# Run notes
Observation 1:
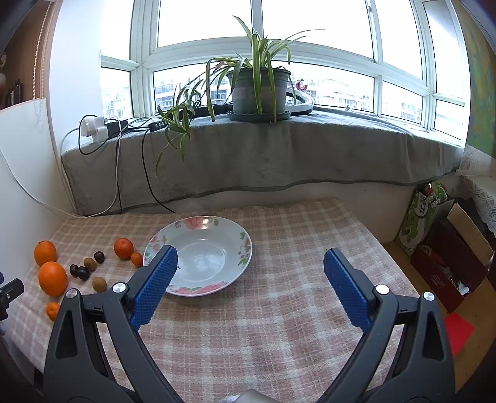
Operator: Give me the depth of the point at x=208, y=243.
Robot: approximately 33.2 cm
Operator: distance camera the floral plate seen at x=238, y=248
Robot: approximately 30.1 cm
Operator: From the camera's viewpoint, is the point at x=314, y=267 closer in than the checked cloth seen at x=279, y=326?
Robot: no
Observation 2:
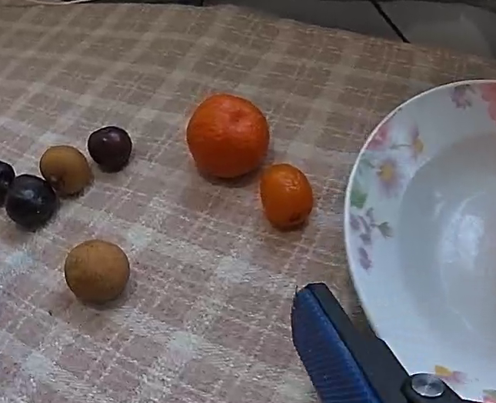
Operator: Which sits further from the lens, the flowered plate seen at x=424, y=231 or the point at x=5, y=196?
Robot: the point at x=5, y=196
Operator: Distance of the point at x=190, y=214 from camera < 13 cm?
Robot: no
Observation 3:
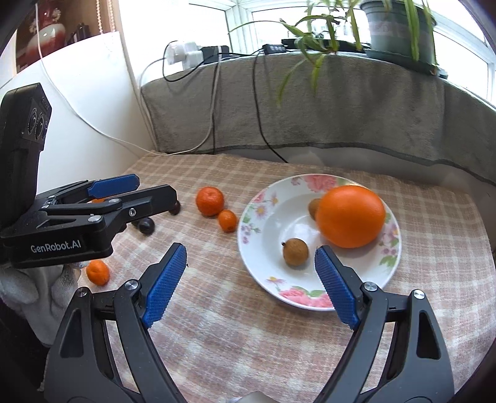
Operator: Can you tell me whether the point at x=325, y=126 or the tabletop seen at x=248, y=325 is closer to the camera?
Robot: the tabletop seen at x=248, y=325
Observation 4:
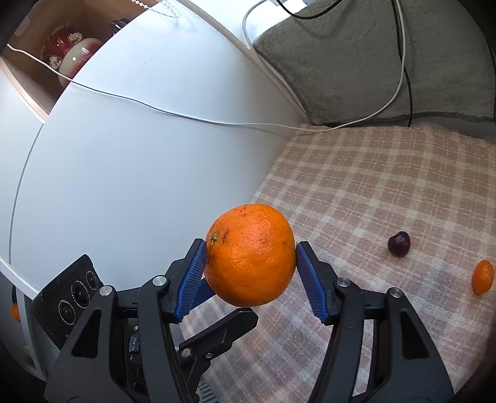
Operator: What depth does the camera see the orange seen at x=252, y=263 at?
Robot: approximately 10.0 cm
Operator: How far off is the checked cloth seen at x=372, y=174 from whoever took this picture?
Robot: approximately 20.0 cm
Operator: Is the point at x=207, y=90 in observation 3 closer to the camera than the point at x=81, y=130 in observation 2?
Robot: no
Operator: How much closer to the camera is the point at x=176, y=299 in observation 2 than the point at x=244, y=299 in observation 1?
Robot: 3.7 cm
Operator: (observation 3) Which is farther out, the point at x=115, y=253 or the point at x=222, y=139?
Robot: the point at x=222, y=139
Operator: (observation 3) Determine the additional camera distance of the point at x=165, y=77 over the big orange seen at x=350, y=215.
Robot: approximately 17.5 cm
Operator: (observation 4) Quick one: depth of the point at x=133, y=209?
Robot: approximately 25.1 cm
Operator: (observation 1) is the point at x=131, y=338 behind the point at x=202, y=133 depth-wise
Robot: no
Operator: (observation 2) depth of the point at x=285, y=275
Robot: approximately 20.4 cm
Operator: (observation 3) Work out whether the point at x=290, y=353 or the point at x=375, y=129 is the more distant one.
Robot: the point at x=375, y=129
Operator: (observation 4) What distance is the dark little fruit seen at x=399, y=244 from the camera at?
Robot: approximately 12.7 cm
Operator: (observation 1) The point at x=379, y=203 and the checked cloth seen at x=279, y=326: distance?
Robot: approximately 51.8 cm
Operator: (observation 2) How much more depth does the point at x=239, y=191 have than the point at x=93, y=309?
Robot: approximately 4.0 cm
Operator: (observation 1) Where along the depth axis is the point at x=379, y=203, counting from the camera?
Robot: approximately 51.4 cm
